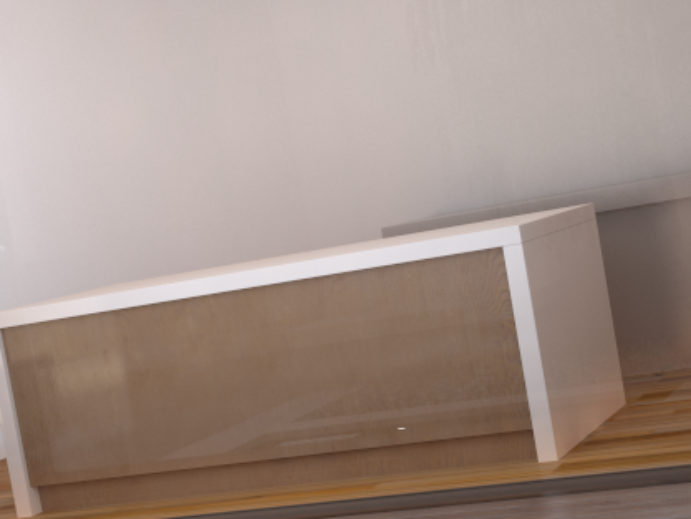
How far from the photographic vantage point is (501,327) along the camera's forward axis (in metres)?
4.01

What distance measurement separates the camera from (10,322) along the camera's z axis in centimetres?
480

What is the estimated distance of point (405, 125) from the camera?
4.08 meters

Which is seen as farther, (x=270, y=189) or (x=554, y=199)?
(x=270, y=189)

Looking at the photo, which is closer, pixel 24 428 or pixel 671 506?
pixel 671 506

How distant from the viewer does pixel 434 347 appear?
13.5 ft

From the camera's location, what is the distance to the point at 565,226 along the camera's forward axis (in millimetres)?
3888

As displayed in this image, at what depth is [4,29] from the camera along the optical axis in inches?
184

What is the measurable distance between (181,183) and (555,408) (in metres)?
1.38

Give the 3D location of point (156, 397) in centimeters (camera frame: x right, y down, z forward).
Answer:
(-57, 44, 458)

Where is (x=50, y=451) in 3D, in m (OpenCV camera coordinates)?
(-0.94, 0.63, 4.79)

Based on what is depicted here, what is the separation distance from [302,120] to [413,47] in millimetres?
418

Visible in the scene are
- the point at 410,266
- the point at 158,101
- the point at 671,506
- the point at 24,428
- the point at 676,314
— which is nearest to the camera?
the point at 671,506

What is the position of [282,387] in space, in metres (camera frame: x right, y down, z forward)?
(-0.17, 0.39, 4.37)

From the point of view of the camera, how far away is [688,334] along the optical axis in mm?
3762

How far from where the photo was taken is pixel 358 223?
4.18 meters

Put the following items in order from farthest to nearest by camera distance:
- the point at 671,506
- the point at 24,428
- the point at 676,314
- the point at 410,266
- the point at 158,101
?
the point at 24,428 > the point at 158,101 > the point at 410,266 > the point at 676,314 > the point at 671,506

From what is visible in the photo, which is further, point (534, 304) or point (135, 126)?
point (135, 126)

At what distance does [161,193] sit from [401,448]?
3.65ft

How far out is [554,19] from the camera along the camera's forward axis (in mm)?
3832

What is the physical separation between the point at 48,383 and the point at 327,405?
40.0 inches

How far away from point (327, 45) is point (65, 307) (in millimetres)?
1259

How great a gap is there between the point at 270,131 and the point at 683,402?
58.6 inches
